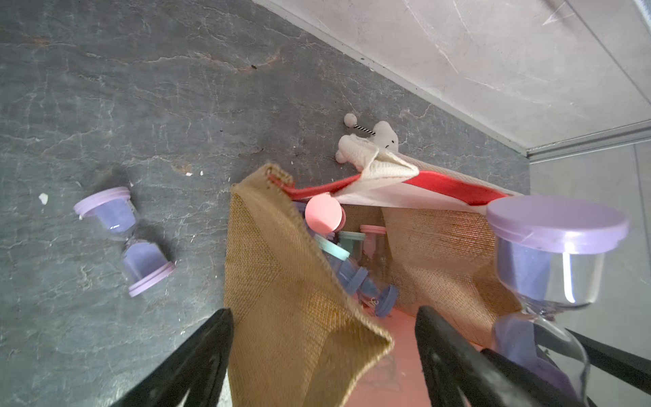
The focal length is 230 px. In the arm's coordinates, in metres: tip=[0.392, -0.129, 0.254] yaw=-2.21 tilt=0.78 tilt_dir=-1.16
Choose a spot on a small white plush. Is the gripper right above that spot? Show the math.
Small white plush: at (385, 136)
Going straight down, the gripper lands at: (246, 266)
Gap right in the image: about 0.203 m
Gap up in the image: about 0.192 m
Image right, in the arm's axes = (cos(yaw), sin(yaw)) = (cos(-2.21), sin(-2.21)) = (-0.597, -0.803)
Image up, in the arm's axes = (-sin(yaw), cos(yaw)) = (0.803, -0.597)
Move = gap right * image right + gap up * image up = 0.203 * (-0.597, -0.803) + 0.192 * (0.803, -0.597) = (0.033, -0.278) m
New position = tip + move = (0.392, -0.129) + (0.033, -0.278) = (0.425, -0.407) m
Length of the move = sqrt(0.033^2 + (-0.278)^2) = 0.280 m
Lined up (within 0.02 m)? 0.280 >= 0.02, so no
